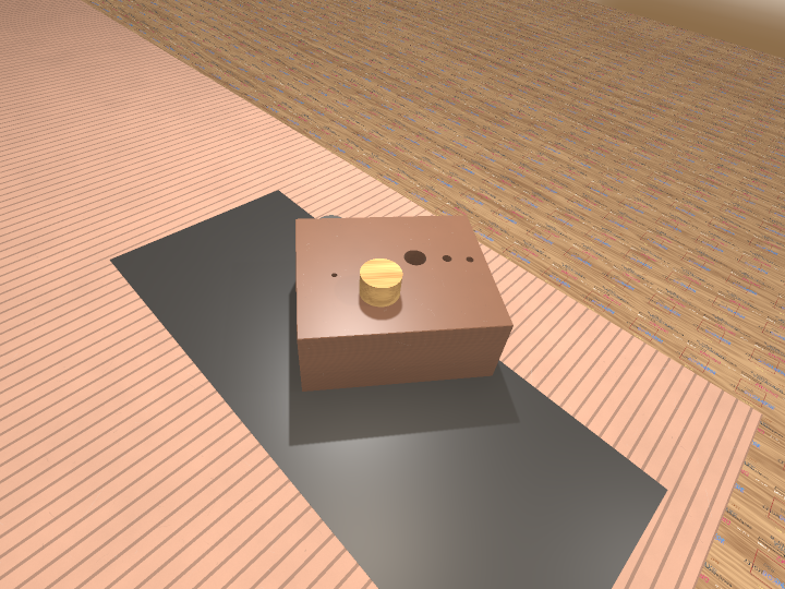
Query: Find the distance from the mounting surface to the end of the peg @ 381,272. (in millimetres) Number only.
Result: 21
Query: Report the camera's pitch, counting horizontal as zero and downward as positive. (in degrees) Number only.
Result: 46
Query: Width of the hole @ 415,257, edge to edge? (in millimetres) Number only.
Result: 20
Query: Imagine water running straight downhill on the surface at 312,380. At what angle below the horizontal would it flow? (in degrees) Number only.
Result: 90
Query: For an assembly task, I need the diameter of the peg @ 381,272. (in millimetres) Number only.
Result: 34
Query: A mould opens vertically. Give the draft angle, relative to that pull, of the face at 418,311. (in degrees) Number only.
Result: 90
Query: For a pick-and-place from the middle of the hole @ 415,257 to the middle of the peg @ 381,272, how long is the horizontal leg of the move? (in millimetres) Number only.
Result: 54
